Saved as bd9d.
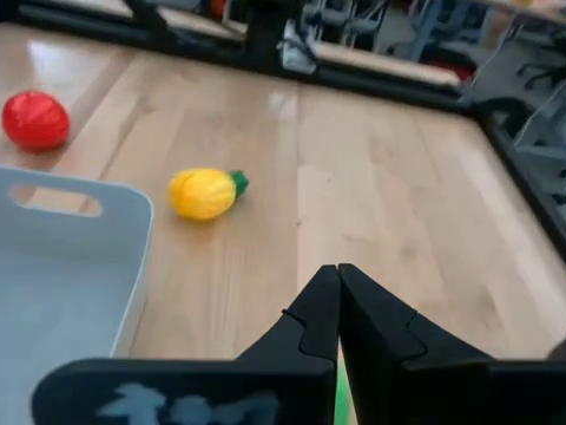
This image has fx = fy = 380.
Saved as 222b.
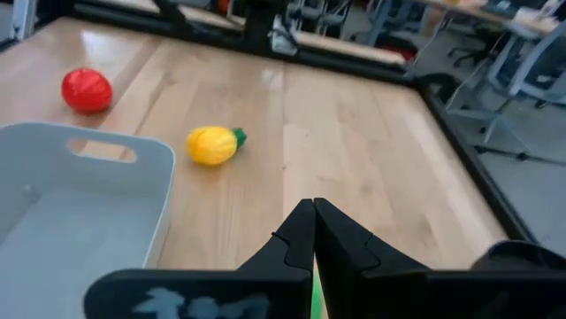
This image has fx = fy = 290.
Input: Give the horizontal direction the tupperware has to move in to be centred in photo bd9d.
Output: right
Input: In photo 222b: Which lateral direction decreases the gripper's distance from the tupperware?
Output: left
